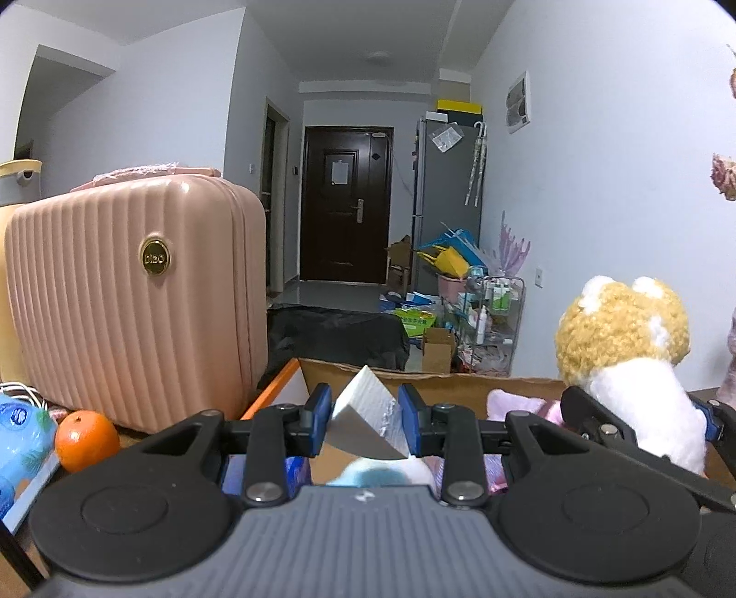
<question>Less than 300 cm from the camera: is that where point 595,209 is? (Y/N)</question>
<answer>Y.</answer>
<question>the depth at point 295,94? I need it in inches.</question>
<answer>Around 143.5 in.</answer>
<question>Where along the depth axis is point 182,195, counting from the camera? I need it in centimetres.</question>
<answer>Around 20.7 cm.</answer>
